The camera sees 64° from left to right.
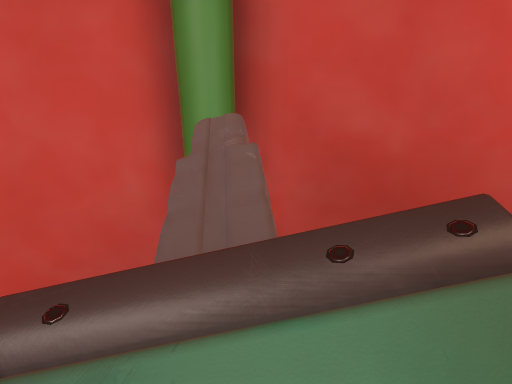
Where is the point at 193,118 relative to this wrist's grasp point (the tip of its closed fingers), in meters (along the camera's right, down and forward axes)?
(-0.025, -0.023, 0.072)

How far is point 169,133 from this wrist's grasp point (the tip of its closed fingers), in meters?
0.121

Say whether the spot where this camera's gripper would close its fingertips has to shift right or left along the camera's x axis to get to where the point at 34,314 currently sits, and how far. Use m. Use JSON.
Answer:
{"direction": "left", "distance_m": 0.025}

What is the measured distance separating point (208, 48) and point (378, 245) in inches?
7.62

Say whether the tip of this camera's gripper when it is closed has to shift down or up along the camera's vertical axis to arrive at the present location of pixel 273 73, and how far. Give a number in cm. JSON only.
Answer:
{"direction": "up", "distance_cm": 5.7}

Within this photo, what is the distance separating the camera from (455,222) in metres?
0.070

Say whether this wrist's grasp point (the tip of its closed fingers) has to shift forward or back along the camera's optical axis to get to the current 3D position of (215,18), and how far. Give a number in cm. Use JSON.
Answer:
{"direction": "forward", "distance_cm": 4.4}

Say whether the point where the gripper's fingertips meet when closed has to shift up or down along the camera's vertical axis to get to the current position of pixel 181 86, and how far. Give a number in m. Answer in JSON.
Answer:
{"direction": "up", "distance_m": 0.041}

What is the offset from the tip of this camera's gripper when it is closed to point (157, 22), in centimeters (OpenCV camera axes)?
(-4.7, -8.3, 7.3)

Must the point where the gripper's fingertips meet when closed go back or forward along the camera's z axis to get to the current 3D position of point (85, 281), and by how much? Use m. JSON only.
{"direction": "back", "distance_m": 0.106}

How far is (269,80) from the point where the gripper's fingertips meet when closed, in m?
0.112

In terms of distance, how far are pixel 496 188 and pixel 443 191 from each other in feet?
0.146

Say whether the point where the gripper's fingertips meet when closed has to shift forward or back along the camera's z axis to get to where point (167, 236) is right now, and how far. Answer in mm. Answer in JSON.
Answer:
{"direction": "back", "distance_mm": 80}

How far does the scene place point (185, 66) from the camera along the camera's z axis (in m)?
0.241

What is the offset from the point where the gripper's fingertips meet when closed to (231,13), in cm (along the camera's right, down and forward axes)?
(0.0, -8.1, 5.5)

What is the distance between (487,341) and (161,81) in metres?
0.260

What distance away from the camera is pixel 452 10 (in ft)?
0.869

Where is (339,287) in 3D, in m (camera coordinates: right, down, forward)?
(0.013, 0.015, 0.063)

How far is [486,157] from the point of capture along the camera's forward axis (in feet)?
1.052

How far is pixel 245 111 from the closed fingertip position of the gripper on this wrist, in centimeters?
11.1
